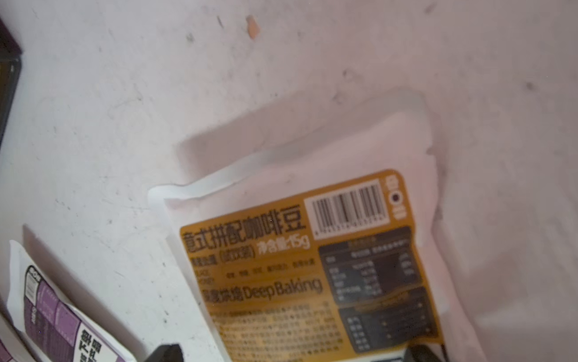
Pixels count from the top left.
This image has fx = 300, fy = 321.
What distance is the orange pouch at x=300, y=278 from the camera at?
10.1 cm

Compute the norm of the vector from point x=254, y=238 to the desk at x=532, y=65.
9.1 cm

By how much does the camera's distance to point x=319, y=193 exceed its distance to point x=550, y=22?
2.9 cm

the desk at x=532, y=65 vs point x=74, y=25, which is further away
point x=74, y=25

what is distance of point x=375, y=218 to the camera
8.9 cm

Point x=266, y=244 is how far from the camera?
10.5 cm

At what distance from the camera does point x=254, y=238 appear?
10.7 cm

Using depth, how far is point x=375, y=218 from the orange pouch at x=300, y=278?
3.2 cm

